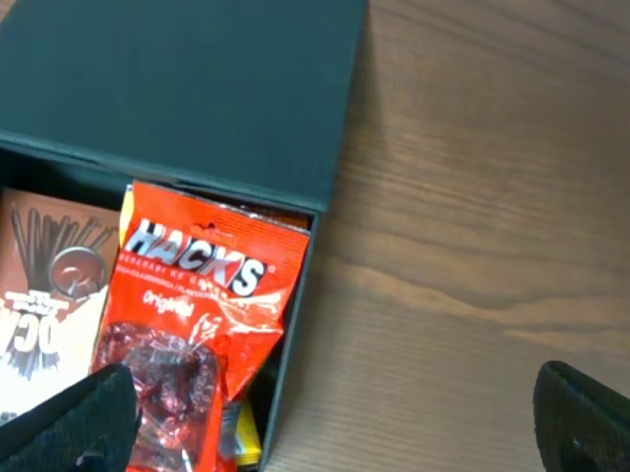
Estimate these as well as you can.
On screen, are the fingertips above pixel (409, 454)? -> Yes
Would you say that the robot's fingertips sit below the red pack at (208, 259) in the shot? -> Yes
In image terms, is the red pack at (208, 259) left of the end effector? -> Yes
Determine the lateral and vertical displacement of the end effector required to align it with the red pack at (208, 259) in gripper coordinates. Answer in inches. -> Left: 2.5 in / down: 1.9 in
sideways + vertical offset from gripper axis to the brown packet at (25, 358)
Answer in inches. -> Left: 7.1 in / down: 4.5 in
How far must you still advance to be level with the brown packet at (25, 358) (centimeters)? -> 14.7 cm
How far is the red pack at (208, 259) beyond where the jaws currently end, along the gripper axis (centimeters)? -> 14.7 cm
